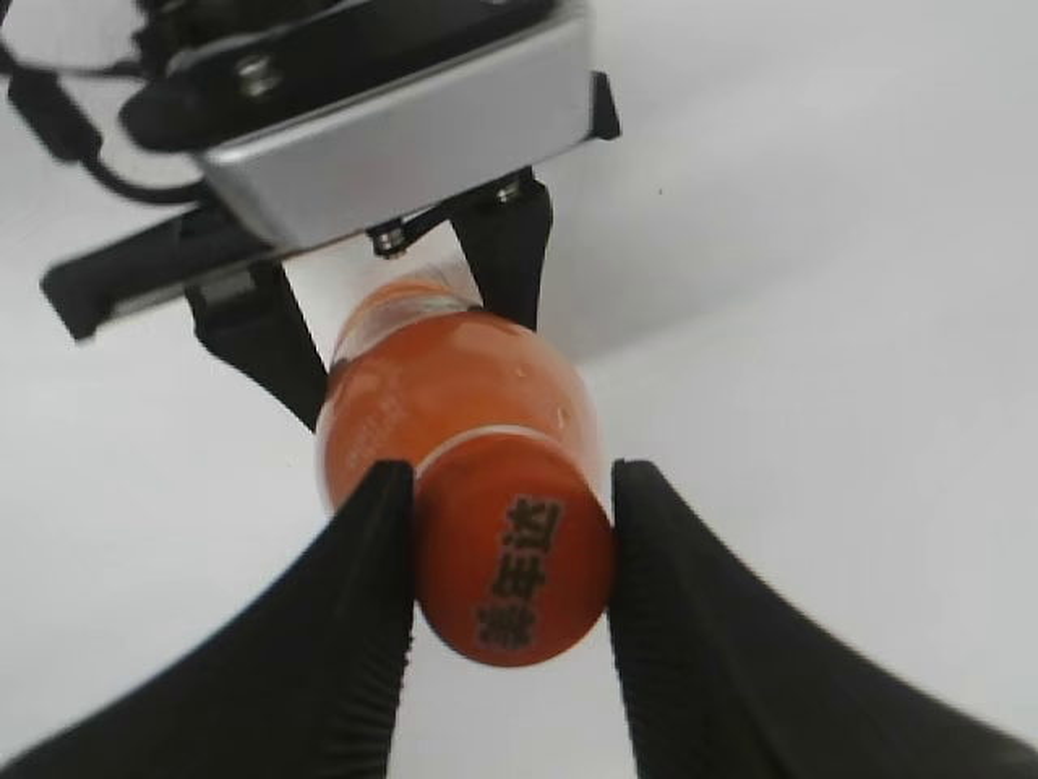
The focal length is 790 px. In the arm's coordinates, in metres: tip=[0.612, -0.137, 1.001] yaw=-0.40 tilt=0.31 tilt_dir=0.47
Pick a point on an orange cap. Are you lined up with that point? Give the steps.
Orange cap: pixel (516, 560)
Where the gripper would land: (514, 527)
Gap right in the picture ≈ -0.003 m
Gap up in the picture ≈ 0.001 m
Picture right, in the arm's axes = (cos(yaw), sin(yaw)) = (cos(-0.40), sin(-0.40)) = (0.921, -0.389)
Picture up, in the arm's axes = (-sin(yaw), cos(yaw)) = (0.389, 0.921)
Move = gap right × picture right + gap up × picture up = -0.003 × (0.921, -0.389) + 0.001 × (0.389, 0.921) = (-0.002, 0.002) m
Goal = tip + move = (0.612, -0.137) + (-0.002, 0.002) = (0.610, -0.135) m
Length of the move = √((-0.002)² + 0.002²) = 0.003 m
Lined up (within 0.02 m)? 0.003 < 0.02, so yes
